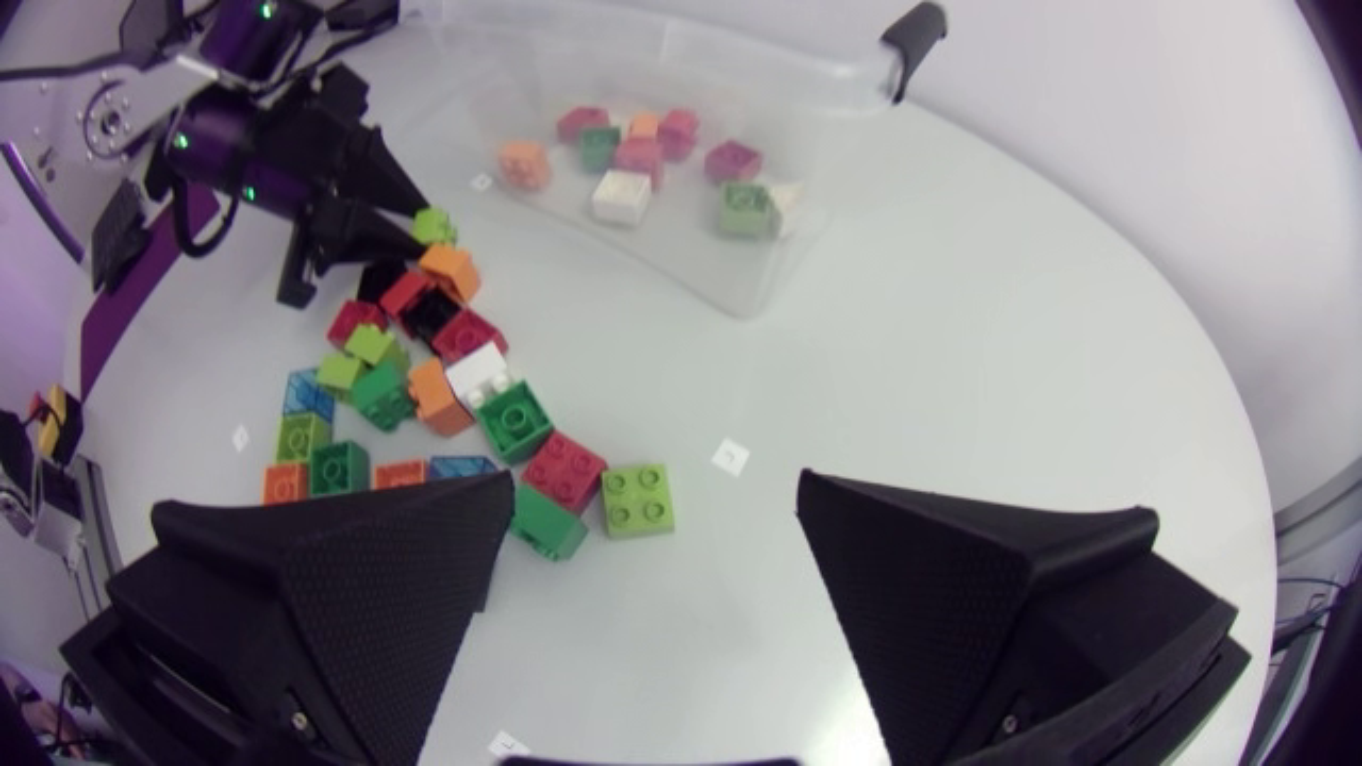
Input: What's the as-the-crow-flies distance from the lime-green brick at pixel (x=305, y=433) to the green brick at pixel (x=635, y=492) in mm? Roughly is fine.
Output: 208 mm
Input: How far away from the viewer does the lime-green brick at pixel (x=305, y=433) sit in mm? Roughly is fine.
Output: 237 mm
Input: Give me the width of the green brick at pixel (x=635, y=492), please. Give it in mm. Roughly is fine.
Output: 30 mm
